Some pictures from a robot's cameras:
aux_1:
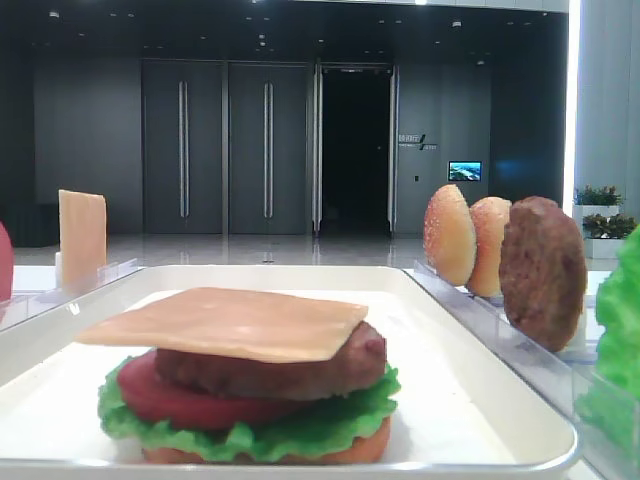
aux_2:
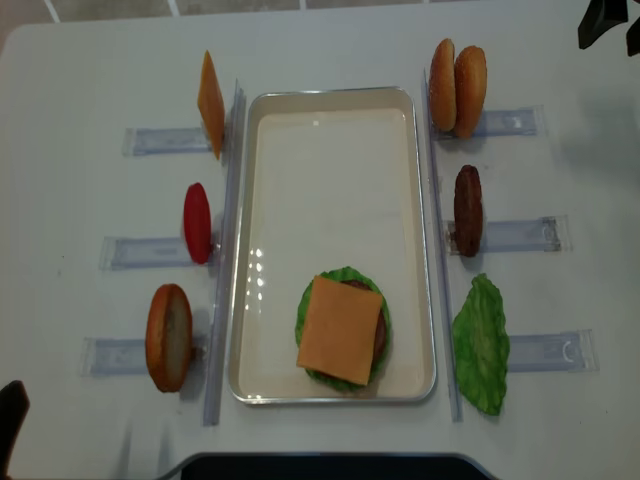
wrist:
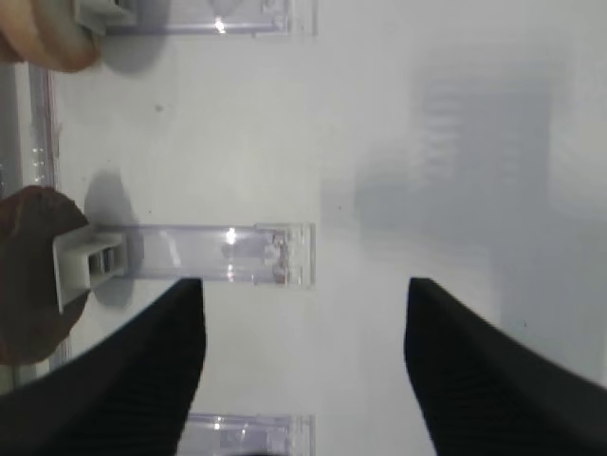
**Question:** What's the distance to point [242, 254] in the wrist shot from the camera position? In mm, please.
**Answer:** 294 mm

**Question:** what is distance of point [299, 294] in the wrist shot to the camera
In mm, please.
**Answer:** 294 mm

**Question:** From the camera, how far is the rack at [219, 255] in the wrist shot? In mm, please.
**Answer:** 295 mm

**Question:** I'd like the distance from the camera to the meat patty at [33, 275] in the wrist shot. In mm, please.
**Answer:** 243 mm

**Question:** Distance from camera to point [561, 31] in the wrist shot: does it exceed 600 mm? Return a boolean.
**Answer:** false

